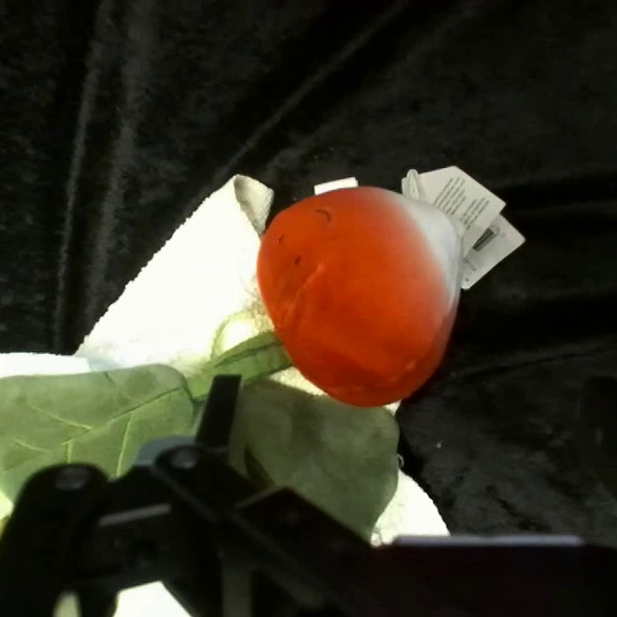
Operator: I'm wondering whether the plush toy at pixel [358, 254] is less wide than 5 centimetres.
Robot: no
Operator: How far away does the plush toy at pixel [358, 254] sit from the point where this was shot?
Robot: about 19.9 centimetres
